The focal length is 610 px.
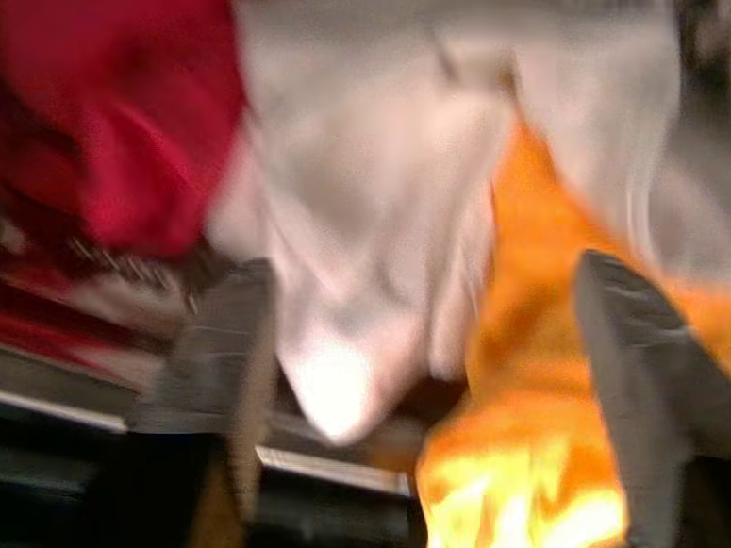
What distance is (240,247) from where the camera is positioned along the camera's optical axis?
0.207m

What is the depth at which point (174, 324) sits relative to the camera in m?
0.198

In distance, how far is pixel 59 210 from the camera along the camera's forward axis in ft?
0.601

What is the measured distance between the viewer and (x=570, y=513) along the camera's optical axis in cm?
17.1

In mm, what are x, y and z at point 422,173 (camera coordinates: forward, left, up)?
(193, -18, 32)

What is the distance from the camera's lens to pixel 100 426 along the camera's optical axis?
163mm

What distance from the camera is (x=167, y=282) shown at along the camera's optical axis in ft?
0.656

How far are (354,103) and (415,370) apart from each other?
8.7 centimetres

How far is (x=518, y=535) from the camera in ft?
0.568

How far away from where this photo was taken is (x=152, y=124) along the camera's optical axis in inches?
7.53

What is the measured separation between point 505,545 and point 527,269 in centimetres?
8.2

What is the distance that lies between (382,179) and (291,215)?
0.101 feet

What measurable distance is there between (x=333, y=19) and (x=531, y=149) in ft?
0.242

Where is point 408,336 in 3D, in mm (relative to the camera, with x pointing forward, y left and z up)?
(189, -14, -20)

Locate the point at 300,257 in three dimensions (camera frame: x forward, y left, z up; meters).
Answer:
(0.187, 0.020, 0.005)

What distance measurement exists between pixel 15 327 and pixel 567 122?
0.165m

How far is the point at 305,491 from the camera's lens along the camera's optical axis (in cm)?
19.1

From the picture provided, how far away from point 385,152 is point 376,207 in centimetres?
1.8
